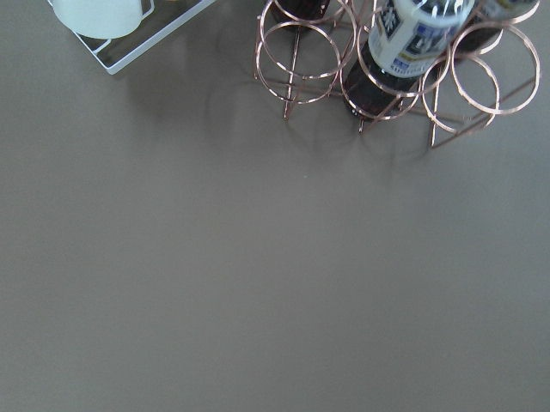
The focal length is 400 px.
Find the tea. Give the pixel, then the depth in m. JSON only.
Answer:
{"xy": [412, 35], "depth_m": 0.310}

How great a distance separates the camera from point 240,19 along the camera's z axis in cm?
46.3

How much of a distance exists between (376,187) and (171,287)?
0.249m

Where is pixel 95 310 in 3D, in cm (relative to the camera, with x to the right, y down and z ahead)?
(-18.9, 10.7, 41.9)

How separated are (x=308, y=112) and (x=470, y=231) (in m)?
0.226

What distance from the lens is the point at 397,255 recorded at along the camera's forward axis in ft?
1.443

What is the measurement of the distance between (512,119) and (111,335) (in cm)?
50.8

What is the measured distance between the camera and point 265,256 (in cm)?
43.4

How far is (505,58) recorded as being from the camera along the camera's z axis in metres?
0.472

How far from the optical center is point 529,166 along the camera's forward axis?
1.503 feet

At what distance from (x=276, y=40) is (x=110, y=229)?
0.927ft

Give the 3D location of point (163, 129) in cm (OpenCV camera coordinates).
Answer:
(-12.4, -8.8, 44.5)

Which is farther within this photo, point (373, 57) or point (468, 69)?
point (468, 69)

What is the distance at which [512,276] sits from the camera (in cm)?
44.3

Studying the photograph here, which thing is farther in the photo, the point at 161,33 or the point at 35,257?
the point at 161,33

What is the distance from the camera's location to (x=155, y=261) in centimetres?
42.8

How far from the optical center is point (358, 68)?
1.315 feet

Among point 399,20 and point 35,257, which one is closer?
point 399,20
